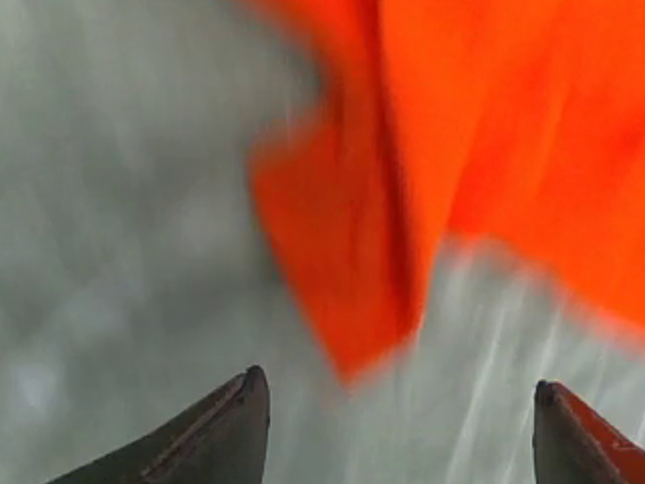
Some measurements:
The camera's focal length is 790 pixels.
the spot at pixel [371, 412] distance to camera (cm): 26.4
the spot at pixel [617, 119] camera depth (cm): 28.9
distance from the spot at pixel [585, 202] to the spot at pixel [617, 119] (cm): 3.5
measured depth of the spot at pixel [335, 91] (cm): 24.0
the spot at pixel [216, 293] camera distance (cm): 23.4
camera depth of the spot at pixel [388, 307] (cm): 23.3
